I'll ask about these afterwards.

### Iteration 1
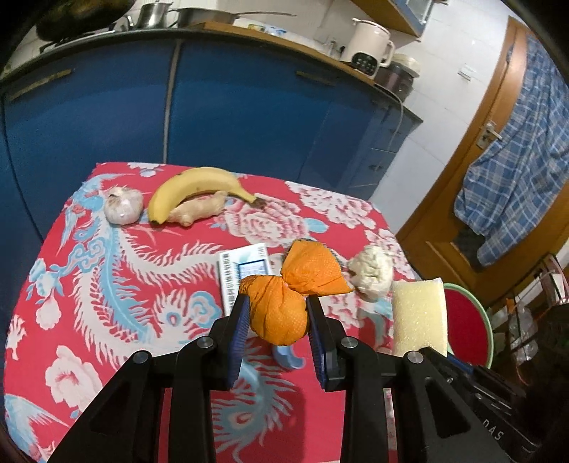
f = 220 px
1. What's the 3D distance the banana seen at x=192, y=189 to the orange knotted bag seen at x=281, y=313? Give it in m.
Just about 0.233 m.

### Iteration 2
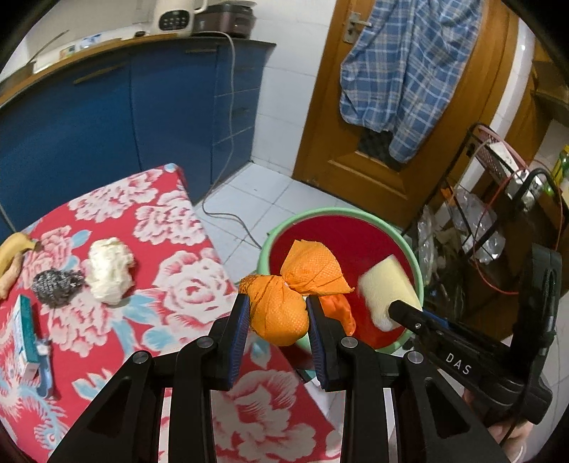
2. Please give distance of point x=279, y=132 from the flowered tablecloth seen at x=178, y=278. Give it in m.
Roughly 1.160 m.
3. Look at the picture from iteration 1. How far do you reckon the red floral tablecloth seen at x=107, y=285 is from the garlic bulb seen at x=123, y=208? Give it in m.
~0.090 m
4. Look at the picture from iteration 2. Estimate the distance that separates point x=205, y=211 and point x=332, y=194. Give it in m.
I get 0.737 m.
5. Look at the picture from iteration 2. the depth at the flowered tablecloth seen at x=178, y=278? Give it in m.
Around 0.212 m.
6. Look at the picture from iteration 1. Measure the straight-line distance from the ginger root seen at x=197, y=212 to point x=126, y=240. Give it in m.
They're about 0.096 m apart.
